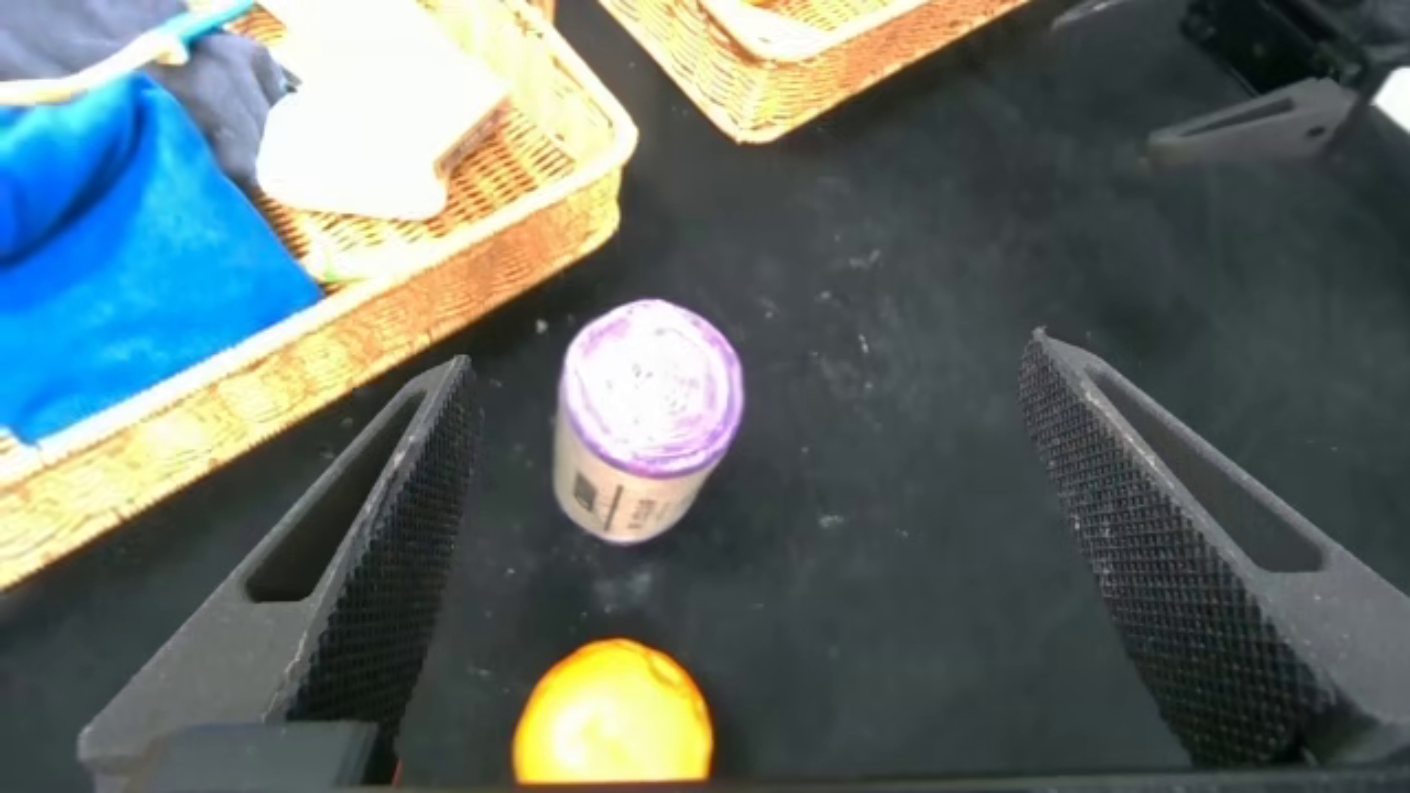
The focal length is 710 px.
Imagine wiping the image blank with a sideways stroke beginning at the right border. Does the blue cloth @ (148, 272) vanish ahead of the centre point?
Answer: no
Say someone nudges the blue cloth @ (148, 272) straight toward the middle of the picture. Would it slide right or left?
Answer: right
